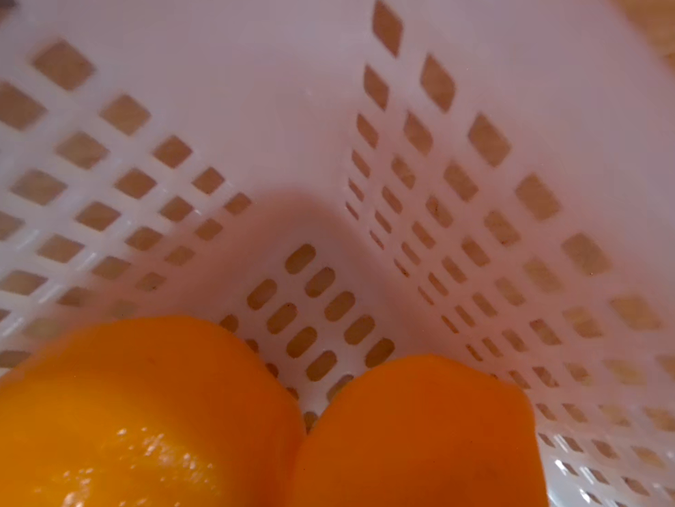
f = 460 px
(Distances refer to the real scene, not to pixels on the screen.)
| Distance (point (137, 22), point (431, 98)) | 48 millimetres |
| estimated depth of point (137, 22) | 83 millimetres |
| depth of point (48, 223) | 107 millimetres |
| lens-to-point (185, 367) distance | 106 millimetres |
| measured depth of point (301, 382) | 147 millimetres |
